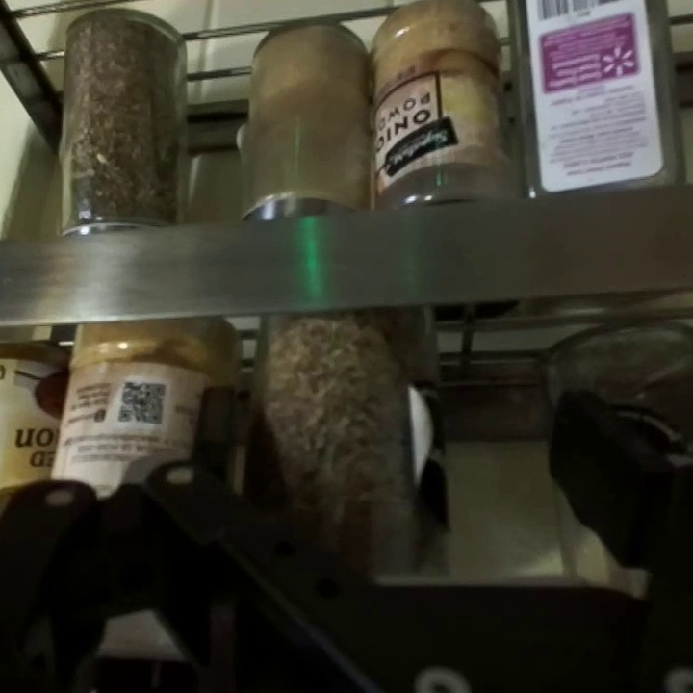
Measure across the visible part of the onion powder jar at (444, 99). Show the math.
Real span: about 3.9 cm
Edge pixels: (372, 106), (500, 95)
Span in the image = sqrt((500 - 372)^2 + (106 - 95)^2) = 128 px
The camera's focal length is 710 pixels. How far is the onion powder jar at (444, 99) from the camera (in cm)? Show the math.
Distance = focal length * real span / span in the image = 710 * 3.9 / 128 = 21.6 cm
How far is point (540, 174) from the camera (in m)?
0.20
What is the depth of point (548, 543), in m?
0.20
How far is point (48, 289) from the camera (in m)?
0.16
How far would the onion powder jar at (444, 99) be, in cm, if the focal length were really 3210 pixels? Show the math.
Distance = focal length * real span / span in the image = 3210 * 3.9 / 128 = 97.8 cm
